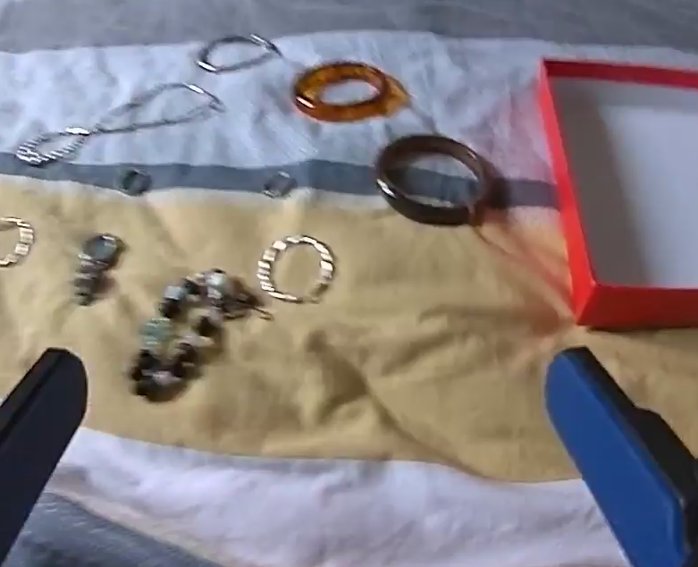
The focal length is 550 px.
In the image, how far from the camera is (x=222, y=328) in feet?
0.922

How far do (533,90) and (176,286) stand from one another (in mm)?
337

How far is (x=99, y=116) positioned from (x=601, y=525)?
0.465 meters

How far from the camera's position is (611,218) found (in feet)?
1.115

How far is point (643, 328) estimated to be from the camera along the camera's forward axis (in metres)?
0.273

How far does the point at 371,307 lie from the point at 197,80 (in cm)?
30.0

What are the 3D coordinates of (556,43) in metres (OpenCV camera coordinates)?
(0.220, -0.240, 0.502)

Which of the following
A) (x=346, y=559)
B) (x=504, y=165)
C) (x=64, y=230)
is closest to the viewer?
(x=346, y=559)

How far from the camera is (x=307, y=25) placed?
1.744ft

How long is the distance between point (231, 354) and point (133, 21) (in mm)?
505

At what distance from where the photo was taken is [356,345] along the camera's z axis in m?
0.274

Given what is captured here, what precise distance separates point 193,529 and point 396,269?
0.568 ft

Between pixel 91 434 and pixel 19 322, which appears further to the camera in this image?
pixel 19 322

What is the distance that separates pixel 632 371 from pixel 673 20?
537 mm

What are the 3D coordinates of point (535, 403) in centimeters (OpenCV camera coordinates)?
(9.0, 6.0, 25.2)

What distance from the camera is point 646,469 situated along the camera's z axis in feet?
0.247

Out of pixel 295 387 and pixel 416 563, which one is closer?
pixel 416 563

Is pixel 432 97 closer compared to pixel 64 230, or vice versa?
pixel 64 230

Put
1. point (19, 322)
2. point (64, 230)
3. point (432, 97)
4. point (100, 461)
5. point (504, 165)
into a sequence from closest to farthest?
1. point (100, 461)
2. point (19, 322)
3. point (64, 230)
4. point (504, 165)
5. point (432, 97)

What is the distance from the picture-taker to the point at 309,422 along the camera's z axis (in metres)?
0.248

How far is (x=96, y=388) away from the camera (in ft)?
0.834

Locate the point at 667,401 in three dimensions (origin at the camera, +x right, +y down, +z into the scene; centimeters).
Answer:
(16.4, 6.7, 24.7)

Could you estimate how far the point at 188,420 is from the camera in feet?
0.803
